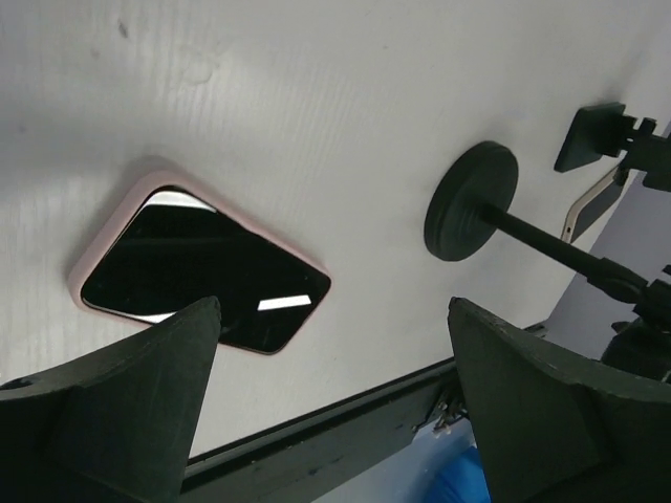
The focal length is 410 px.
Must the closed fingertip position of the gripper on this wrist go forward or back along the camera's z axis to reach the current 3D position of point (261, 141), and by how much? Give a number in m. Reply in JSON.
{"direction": "forward", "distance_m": 0.059}

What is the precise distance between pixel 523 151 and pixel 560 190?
147 mm

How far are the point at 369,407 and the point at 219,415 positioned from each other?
0.704 ft

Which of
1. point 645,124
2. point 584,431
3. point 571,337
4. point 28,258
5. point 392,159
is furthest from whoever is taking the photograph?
point 571,337

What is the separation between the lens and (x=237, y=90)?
18.7 cm

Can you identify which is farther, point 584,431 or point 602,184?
point 602,184

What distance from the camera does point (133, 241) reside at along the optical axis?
181mm

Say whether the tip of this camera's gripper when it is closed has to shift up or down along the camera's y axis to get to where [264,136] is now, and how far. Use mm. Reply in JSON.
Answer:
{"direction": "up", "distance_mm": 79}

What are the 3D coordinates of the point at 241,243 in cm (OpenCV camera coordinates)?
(-5.2, -0.8, 22.3)

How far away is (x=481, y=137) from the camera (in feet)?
1.096

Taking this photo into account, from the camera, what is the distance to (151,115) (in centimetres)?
17.0

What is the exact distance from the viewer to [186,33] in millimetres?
162

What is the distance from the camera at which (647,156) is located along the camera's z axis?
1.413 feet

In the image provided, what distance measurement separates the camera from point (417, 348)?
0.472 meters

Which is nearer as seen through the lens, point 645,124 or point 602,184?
point 645,124

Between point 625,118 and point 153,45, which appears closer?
point 153,45

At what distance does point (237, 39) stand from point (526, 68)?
252 mm

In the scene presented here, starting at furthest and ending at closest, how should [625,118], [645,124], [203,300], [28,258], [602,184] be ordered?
[602,184]
[625,118]
[645,124]
[28,258]
[203,300]

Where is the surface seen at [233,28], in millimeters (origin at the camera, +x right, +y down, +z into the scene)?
(-44, -97, 172)

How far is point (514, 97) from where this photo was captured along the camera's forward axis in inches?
13.17

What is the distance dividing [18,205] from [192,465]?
24.1 cm

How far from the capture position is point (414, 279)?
384mm

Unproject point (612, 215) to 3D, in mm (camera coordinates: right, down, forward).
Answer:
(512, -80, 759)

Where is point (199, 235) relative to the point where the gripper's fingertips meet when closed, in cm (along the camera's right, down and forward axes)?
(-6.6, -2.8, 5.2)

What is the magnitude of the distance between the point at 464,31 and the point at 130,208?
0.225 meters

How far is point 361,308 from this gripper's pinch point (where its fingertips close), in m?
0.204

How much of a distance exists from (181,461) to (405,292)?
0.293 metres
